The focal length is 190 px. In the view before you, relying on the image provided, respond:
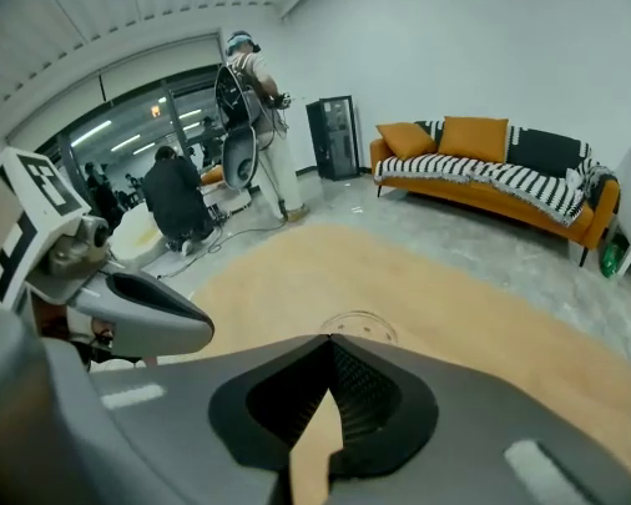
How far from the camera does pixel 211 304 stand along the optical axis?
1.258ft

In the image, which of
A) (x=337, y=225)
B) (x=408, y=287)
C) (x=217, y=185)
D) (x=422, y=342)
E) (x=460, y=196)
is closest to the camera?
(x=422, y=342)

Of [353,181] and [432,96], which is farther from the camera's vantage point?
[353,181]

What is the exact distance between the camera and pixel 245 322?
33.0cm

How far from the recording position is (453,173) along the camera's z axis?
37.03 inches

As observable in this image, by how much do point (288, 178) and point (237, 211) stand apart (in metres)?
1.083

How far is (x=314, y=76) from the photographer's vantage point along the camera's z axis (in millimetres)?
2009

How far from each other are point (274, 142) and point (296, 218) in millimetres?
662

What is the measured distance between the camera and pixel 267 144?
128.9 cm

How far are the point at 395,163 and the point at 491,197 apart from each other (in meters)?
0.732

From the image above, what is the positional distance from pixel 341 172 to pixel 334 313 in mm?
2343

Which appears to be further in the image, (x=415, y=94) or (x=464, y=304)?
(x=415, y=94)

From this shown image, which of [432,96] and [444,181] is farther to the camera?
[432,96]

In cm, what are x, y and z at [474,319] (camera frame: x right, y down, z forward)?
(23.5, 10.5, 22.0)

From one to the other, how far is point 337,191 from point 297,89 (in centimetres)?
185.7

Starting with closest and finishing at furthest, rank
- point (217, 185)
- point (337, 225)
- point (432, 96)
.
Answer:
point (337, 225)
point (432, 96)
point (217, 185)

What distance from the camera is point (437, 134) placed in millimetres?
1277

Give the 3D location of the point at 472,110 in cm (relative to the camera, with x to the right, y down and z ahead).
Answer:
(124.4, -113.7, 97.7)

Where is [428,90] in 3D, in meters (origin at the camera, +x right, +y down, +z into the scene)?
(0.982, -1.438, 1.159)

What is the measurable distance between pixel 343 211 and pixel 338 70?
72.86 inches

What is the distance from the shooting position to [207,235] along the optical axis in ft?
5.742

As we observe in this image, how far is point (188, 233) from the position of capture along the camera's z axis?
5.340 feet

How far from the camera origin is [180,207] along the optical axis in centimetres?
140.5
